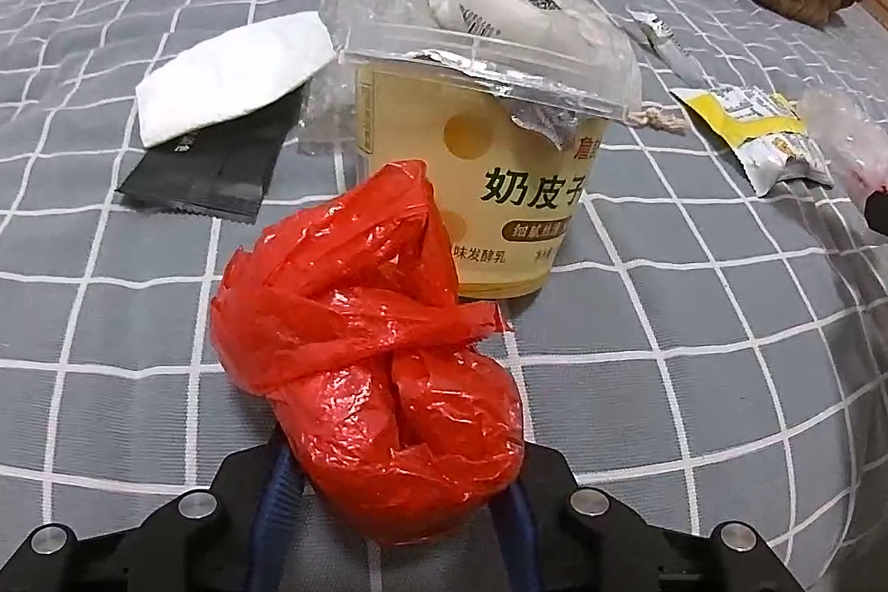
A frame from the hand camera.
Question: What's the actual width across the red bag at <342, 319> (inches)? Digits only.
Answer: 1.8

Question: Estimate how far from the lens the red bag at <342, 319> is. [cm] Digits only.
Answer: 8.7

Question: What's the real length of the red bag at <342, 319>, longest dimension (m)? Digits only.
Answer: 0.064

